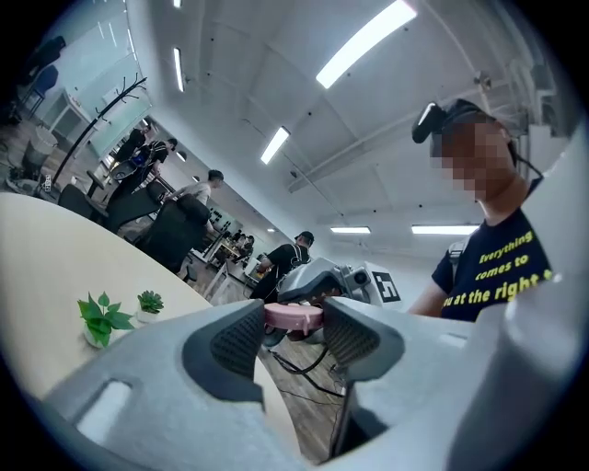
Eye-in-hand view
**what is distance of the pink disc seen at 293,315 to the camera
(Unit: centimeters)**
9

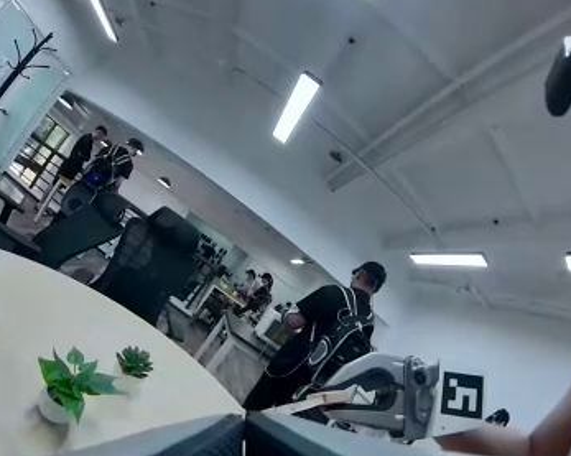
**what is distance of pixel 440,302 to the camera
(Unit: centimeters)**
420

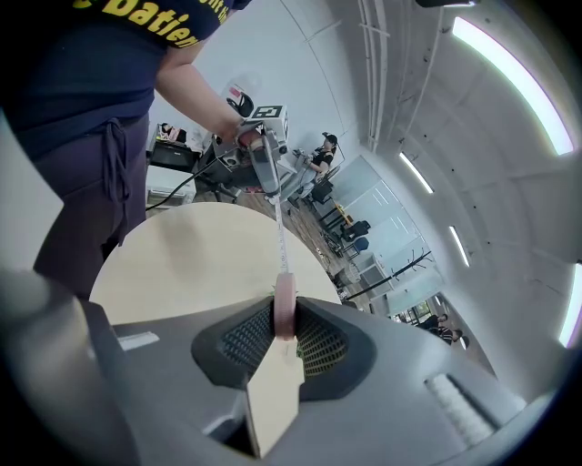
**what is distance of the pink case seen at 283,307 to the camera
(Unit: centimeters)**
9

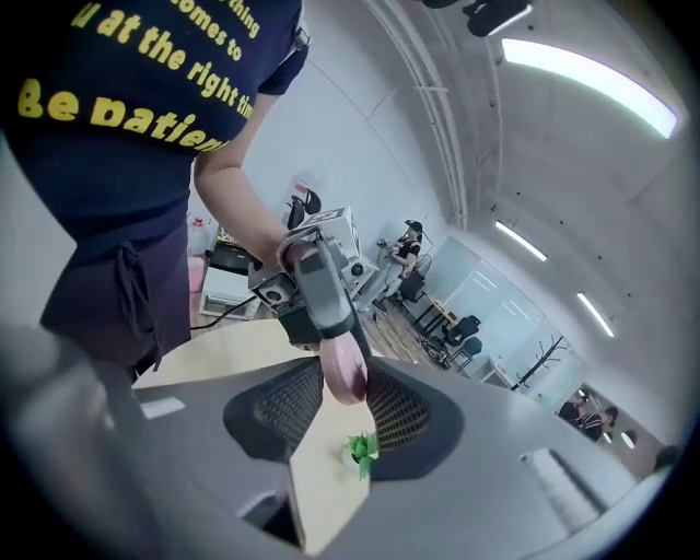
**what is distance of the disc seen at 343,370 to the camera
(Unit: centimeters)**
9

